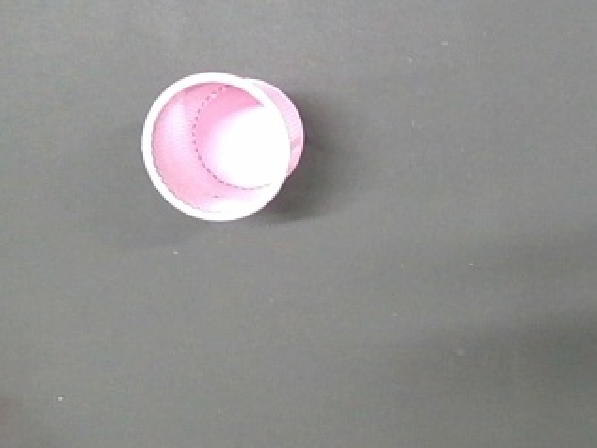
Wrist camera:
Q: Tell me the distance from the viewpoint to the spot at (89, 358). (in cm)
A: 60.2 cm, roughly.
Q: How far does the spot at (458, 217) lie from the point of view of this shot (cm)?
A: The spot at (458, 217) sits about 53.9 cm away.
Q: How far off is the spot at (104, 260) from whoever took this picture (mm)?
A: Estimated at 584 mm.
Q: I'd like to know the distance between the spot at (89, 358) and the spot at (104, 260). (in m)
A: About 0.083 m apart.
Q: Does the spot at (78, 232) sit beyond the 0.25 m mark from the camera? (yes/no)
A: Yes.
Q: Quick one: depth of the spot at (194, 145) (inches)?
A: Roughly 21.6 in.
